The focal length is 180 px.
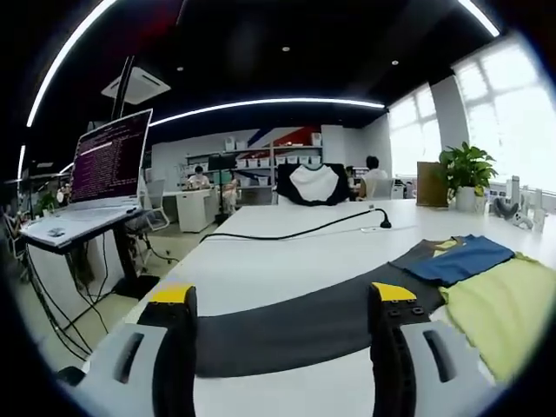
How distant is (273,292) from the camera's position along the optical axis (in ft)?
0.775

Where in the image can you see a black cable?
(284, 237)

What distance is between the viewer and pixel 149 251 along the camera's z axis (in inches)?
72.51

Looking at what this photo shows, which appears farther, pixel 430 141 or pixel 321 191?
pixel 430 141

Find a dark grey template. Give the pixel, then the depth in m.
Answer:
(287, 326), 0.166 m

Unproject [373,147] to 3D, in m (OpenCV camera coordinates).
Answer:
(2.527, -1.685, 4.591)

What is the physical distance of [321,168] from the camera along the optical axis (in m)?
1.182

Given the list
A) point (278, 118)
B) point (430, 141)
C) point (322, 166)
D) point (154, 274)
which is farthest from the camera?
point (278, 118)

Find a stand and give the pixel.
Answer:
[123, 252]

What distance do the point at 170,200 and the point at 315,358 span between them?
3.616 m

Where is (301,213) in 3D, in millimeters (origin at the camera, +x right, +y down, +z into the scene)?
(77, 31, 809)

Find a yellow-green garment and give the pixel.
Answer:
(508,308)

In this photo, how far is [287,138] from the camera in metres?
5.086

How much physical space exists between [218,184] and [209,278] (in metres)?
3.735

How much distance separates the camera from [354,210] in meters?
0.812

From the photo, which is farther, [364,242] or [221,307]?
[364,242]

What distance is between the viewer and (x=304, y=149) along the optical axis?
4.996 meters

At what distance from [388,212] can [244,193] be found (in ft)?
15.507

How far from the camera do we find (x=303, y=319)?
0.580 feet

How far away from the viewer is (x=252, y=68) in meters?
2.292

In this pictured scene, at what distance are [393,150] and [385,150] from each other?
38.6 centimetres

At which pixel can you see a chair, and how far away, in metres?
[313,184], 1.133 metres
